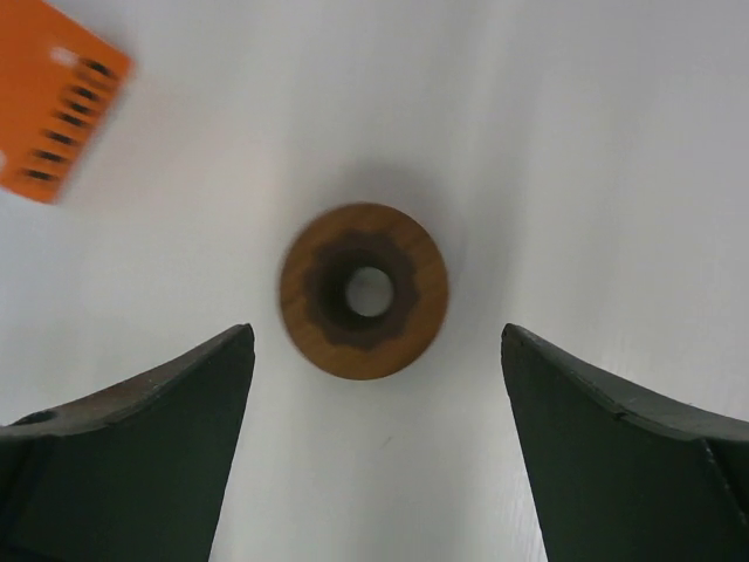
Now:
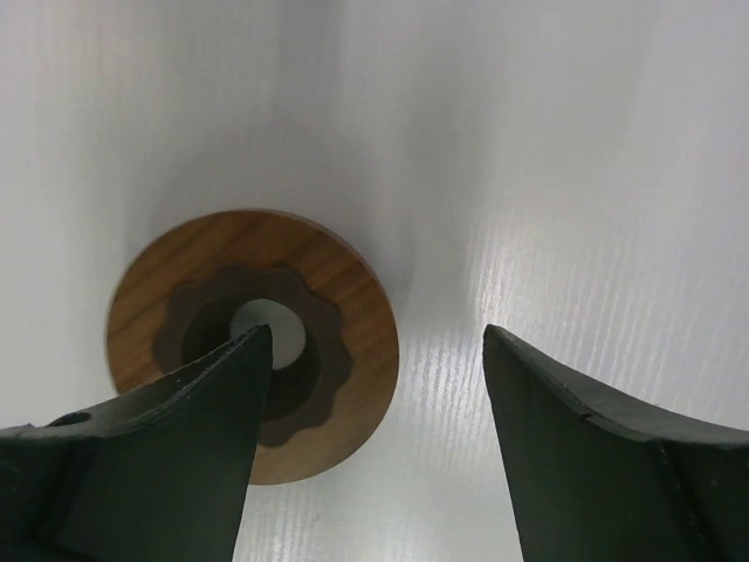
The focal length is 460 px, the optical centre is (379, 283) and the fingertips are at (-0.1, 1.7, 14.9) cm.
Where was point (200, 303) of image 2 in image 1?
[332, 254]
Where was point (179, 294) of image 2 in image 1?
[321, 249]
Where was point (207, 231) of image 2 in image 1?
[342, 212]
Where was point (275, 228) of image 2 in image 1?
[380, 213]
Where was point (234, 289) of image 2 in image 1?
[351, 245]
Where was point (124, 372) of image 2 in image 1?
[285, 297]
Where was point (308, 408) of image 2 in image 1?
[388, 325]
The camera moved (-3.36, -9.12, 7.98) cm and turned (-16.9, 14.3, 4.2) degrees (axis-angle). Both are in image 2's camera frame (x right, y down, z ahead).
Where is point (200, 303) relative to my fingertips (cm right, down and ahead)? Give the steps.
Match in image 1: (332, 254)
Lens distortion: small
Without the rotation = (332, 254) rotated by (16.9, -14.3, -4.2) degrees = (194, 113)
Shift in y = 113 - 303 = -190 px
Pixels from centre = 113 - 283 = -170 px
Depth = (focal length * move down - pixels from centre * move ahead) / shift = (460 * (-9.12) - (-170) * 7.98) / (-190) = (-4195.2 - (-1356.6)) / (-190) = -2838.6 / (-190) = 14.9 cm
Right of the camera = (x - centre x) * depth / focal length = (200 - 379) * 14.9 / 460 = -5.8 cm
Down from the camera = (y - centre y) * depth / focal length = (303 - 283) * 14.9 / 460 = 0.6 cm
Offset = (right, down, depth) - fingertips = (-5.8, 0.6, 14.9) - (-0.1, 1.7, 14.9) = (-5.7, -1.1, 0.0) cm
Would closing now pinch that exact spot? no
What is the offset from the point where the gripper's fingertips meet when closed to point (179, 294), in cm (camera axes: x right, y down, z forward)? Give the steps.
Match in image 1: (321, 249)
Lens distortion: small
Without the rotation = (321, 249) rotated by (16.9, -14.3, -4.2) degrees = (180, 107)
Shift in y = 107 - 294 = -187 px
Pixels from centre = 107 - 283 = -176 px
Depth = (focal length * move down - pixels from centre * move ahead) / shift = (460 * (-9.12) - (-176) * 7.98) / (-187) = (-4195.2 - (-1404.48)) / (-187) = -2790.72 / (-187) = 14.9 cm
Right of the camera = (x - centre x) * depth / focal length = (179 - 379) * 14.9 / 460 = -6.5 cm
Down from the camera = (y - centre y) * depth / focal length = (294 - 283) * 14.9 / 460 = 0.4 cm
Offset = (right, down, depth) - fingertips = (-6.5, 0.4, 14.9) - (-0.1, 1.7, 14.9) = (-6.4, -1.3, 0.0) cm
Would closing now pinch that exact spot? no
